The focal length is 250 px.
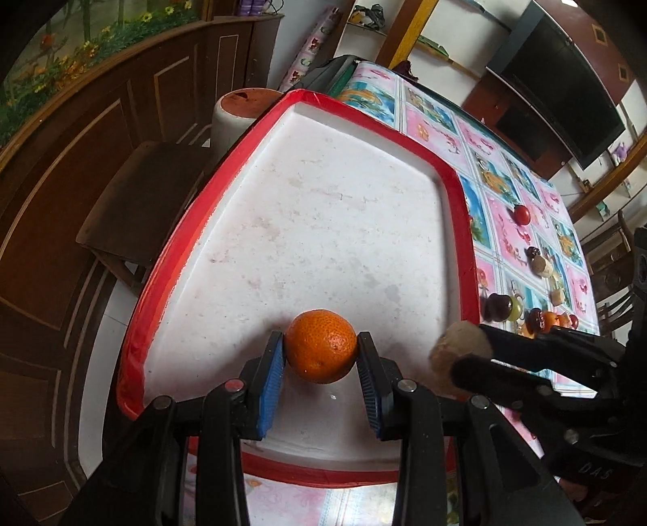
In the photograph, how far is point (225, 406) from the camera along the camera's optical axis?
66 millimetres

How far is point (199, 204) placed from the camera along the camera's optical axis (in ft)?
0.404

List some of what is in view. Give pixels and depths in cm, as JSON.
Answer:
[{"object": "red-rimmed tray", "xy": [455, 177], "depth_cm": 23.9}]

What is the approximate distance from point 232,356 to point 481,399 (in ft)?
0.389

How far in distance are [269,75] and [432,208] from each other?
5.671ft

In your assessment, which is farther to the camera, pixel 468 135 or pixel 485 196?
pixel 468 135

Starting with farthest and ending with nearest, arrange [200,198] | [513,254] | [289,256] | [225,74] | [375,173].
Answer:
[225,74]
[513,254]
[375,173]
[289,256]
[200,198]

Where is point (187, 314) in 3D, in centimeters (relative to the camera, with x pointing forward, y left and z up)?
(12.4, 7.5, -2.3)

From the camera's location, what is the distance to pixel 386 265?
0.599 feet

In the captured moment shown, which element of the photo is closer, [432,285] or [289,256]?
[289,256]

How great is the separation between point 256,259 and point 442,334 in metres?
0.148

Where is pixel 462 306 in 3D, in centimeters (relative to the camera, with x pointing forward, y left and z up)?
(17.8, -11.4, -2.7)

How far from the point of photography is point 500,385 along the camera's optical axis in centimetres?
8.3

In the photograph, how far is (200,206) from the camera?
0.125 m

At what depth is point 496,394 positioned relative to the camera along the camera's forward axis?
0.084 meters

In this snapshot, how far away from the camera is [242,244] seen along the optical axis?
0.500 ft

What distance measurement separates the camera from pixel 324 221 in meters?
0.180

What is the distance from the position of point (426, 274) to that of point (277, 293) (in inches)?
4.89
